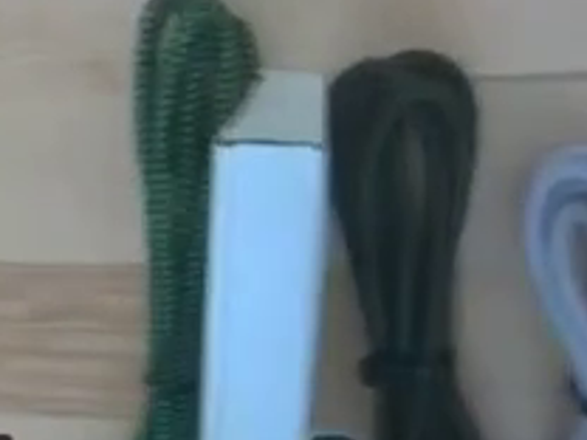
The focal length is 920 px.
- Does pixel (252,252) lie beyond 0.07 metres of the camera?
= Yes
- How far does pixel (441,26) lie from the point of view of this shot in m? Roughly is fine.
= 0.22
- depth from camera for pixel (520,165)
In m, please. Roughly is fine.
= 0.22
